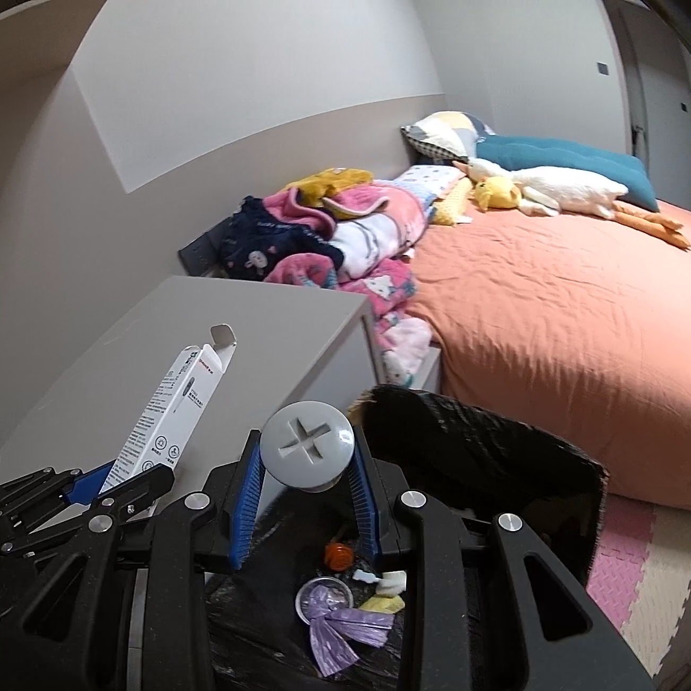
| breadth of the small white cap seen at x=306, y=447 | 1.2 in. |
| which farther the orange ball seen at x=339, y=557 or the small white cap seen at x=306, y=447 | The orange ball. |
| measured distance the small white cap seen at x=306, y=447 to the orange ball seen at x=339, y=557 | 15.7 in. |
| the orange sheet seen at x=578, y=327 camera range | 22.1 in. |
